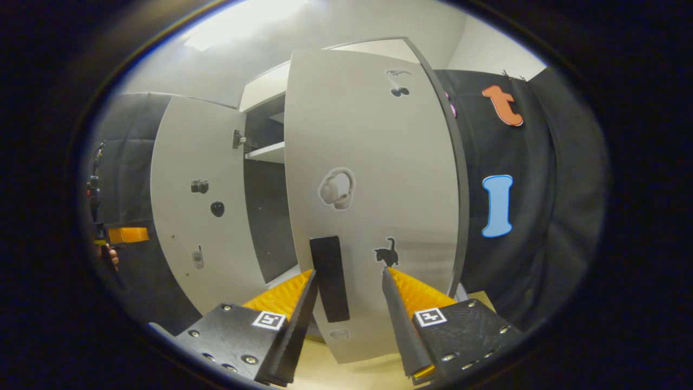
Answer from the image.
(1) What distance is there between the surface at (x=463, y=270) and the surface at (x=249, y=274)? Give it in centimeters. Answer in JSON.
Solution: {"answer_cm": 91.2}
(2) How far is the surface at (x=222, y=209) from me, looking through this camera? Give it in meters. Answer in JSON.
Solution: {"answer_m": 0.343}
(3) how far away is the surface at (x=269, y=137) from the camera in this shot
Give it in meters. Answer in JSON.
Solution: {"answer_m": 0.534}
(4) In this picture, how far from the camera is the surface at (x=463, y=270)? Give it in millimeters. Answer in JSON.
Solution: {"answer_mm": 657}
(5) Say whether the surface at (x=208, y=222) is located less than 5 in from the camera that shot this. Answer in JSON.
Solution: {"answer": false}
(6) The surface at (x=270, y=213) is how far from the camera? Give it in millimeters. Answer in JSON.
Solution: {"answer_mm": 530}
